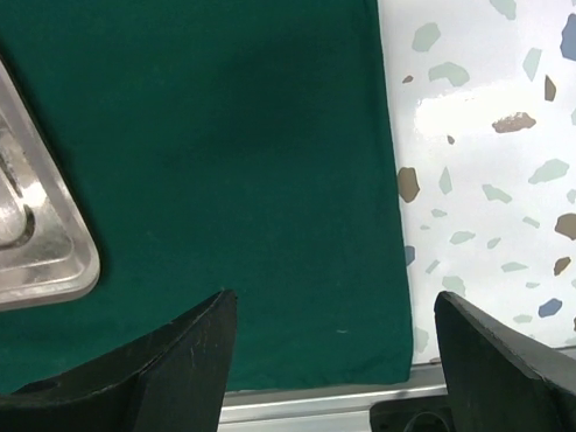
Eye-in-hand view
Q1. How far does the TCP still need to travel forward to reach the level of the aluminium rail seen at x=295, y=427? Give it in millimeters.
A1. 36mm

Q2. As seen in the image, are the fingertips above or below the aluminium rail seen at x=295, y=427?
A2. above

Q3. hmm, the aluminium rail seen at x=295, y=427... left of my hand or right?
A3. left

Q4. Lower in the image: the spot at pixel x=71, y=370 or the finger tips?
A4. the spot at pixel x=71, y=370

